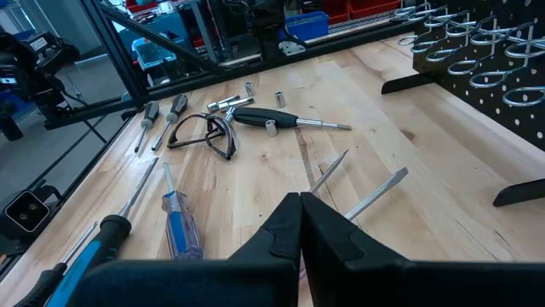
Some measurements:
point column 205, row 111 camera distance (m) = 0.572
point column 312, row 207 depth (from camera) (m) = 0.089
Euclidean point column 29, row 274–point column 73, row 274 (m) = 0.118
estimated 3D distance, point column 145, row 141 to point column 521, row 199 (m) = 0.547
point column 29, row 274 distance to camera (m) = 0.307
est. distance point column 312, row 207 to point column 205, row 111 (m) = 0.518
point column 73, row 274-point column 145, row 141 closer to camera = point column 73, row 274
